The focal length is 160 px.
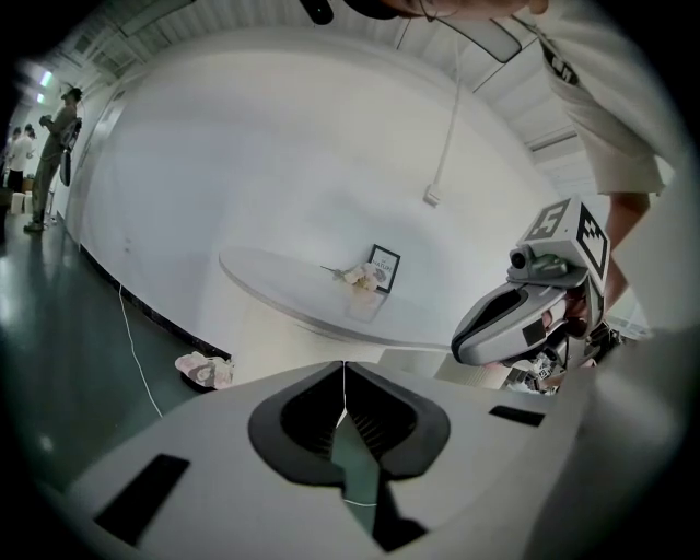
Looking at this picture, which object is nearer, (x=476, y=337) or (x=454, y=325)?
(x=476, y=337)

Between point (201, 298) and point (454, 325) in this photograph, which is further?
point (454, 325)

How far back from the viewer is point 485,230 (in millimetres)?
866

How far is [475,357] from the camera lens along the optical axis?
10.3 centimetres

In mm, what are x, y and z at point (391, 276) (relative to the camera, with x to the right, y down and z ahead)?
(206, -18, 789)

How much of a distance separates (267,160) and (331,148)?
0.329 m

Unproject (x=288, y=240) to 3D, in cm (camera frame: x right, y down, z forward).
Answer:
(-28.7, -18.9, 74.2)

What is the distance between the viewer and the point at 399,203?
0.779 meters

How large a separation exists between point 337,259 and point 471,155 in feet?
3.724

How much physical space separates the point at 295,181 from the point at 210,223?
0.493 metres

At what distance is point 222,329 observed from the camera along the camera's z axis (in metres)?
0.755

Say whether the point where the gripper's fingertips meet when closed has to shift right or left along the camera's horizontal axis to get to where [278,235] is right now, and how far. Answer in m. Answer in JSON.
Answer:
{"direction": "left", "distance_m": 0.342}

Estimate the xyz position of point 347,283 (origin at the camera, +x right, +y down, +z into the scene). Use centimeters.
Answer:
(-0.5, 1.4, 56.5)

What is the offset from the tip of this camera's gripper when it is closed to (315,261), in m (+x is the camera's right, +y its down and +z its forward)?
(-0.166, -0.139, 0.660)

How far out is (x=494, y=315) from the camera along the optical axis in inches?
5.14

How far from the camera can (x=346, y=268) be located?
790mm

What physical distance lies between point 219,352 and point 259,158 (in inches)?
42.30

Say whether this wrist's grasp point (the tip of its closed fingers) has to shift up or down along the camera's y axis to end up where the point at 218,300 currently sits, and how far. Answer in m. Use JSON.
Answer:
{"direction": "down", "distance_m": 0.054}

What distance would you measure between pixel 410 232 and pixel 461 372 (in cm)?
68.2

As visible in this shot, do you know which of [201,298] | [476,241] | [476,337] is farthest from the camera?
[476,241]

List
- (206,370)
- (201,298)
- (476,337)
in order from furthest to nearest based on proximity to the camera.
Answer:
(201,298) → (206,370) → (476,337)

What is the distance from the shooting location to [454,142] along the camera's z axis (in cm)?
76.0

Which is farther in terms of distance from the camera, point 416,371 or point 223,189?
point 416,371

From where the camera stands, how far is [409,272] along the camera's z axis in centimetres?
83.5

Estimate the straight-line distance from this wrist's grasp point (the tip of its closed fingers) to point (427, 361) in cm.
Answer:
106.2

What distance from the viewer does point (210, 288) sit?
2.368 feet

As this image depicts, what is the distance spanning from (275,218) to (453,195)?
98.5cm
